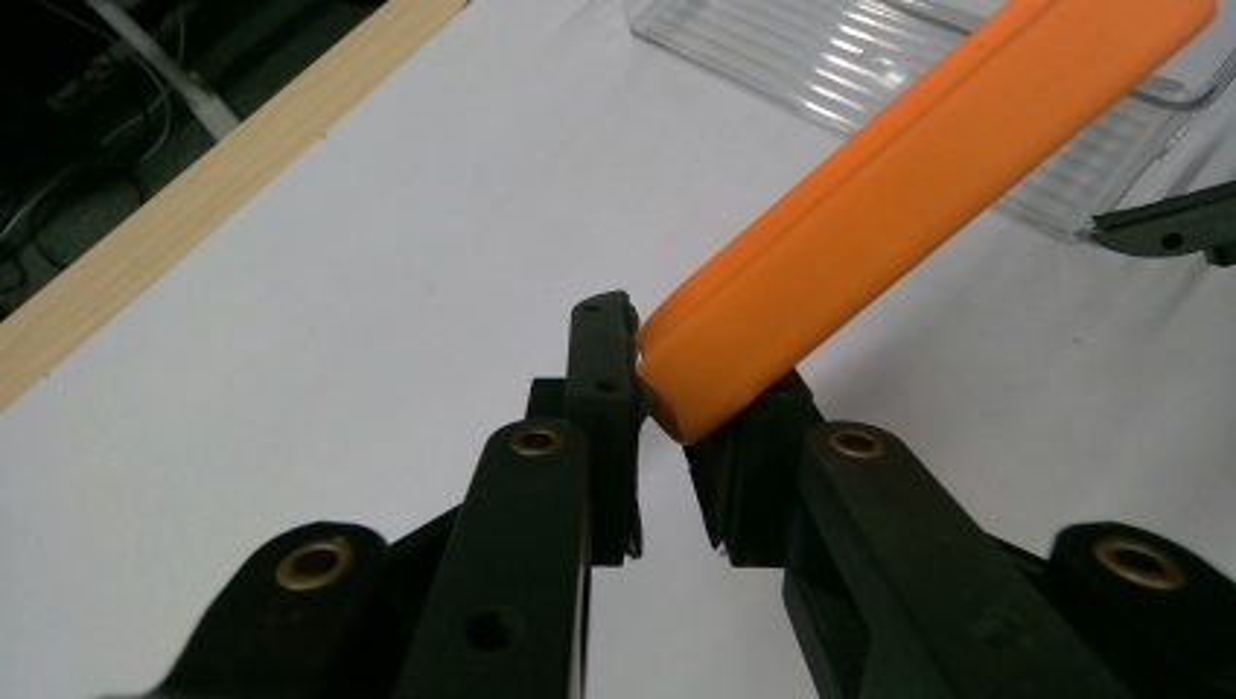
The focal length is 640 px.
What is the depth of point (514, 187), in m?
0.328
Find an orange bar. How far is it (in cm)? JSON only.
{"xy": [1056, 56], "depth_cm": 7.3}
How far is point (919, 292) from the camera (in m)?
0.259
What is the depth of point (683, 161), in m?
0.312
